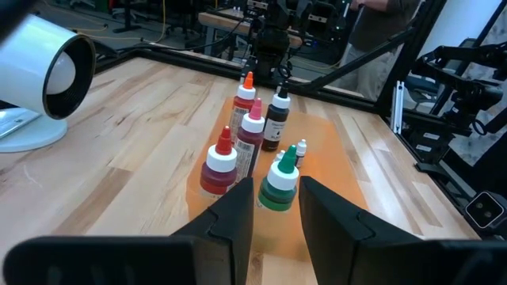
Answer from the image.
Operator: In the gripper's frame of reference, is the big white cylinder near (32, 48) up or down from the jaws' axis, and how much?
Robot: Up by 2 inches.
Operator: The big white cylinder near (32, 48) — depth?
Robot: 10 inches.
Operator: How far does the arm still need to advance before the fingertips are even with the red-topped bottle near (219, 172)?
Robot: 4 inches.
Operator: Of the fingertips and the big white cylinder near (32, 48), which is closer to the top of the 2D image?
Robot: The big white cylinder near (32, 48).
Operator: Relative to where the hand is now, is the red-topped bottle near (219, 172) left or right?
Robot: Left.
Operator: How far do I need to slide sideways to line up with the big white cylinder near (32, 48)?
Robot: Left by 9 inches.
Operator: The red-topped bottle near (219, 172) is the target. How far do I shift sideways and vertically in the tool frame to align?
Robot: Left by 2 inches, down by 2 inches.
